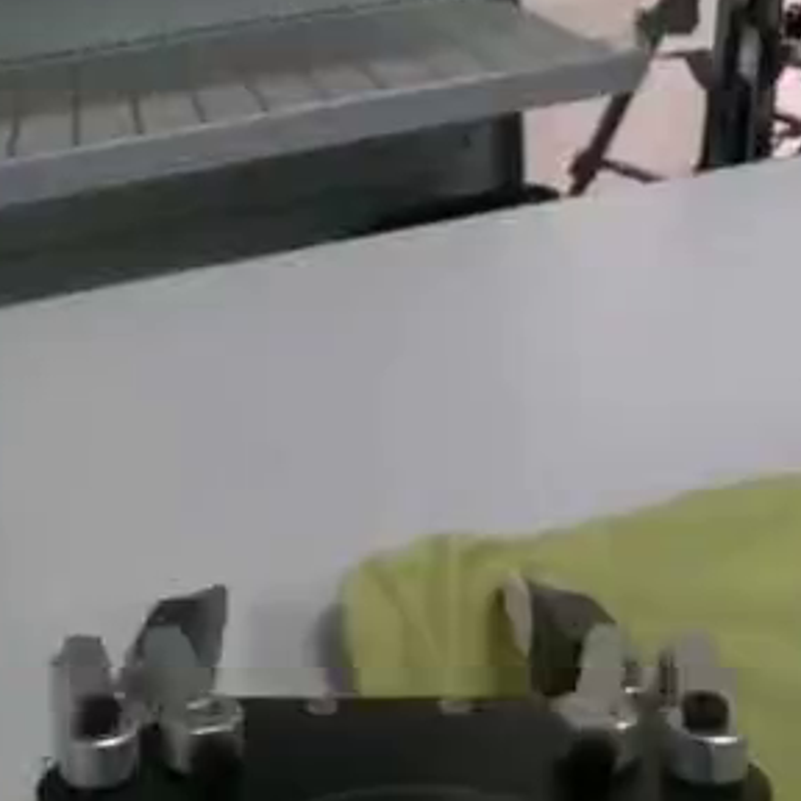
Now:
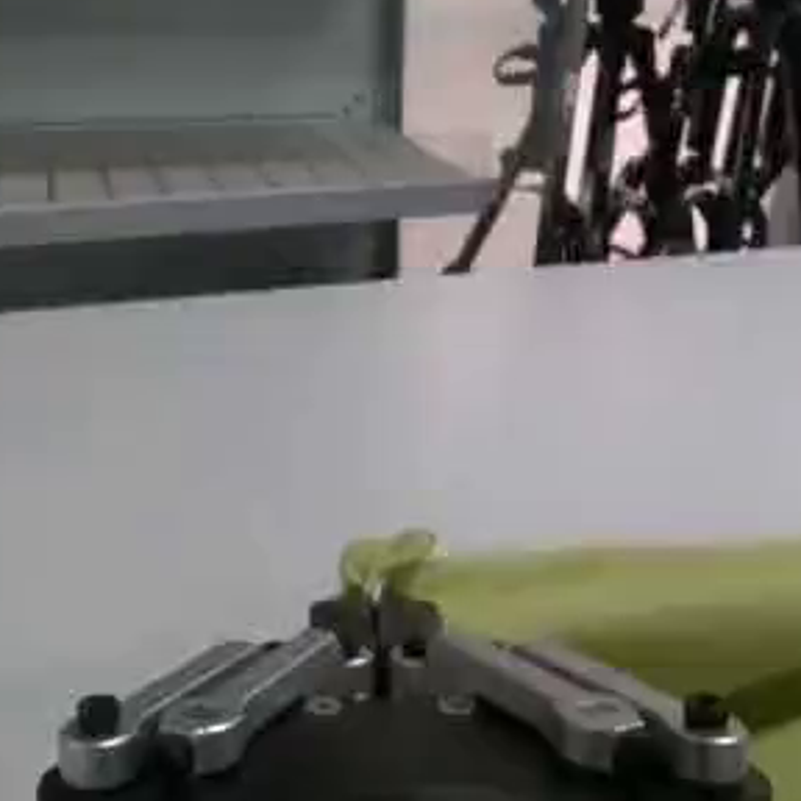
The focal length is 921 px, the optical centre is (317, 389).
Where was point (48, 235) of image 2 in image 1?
[139, 171]
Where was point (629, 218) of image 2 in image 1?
[798, 78]
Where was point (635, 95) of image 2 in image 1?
out of view
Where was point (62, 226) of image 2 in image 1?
[153, 160]
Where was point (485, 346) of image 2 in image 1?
[716, 282]
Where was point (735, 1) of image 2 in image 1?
out of view
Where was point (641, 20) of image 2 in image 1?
out of view
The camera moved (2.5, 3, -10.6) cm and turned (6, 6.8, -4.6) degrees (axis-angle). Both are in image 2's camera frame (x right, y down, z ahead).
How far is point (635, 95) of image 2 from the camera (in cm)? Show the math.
Same point in image 1: out of view, so can't triangulate
Depth by eye ≈ 118.9 cm
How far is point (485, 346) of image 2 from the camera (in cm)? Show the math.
Same point in image 1: (716, 282)
Lens distortion: small
With the camera's turn undone = (716, 282) rotated by (-6, -6.8, 4.6) degrees = (594, 408)
Parallax in x = 594 - 485 = 109 px
Pixels from centre = 594 - 317 = 277 px
Depth = (focal length × move right - pixels from centre × move ahead) / parallax = (921 × 2.5 - 277 × (-10.6)) / 109 = (2302.5 - (-2936.2)) / 109 = 5238.7 / 109 = 48.1 cm
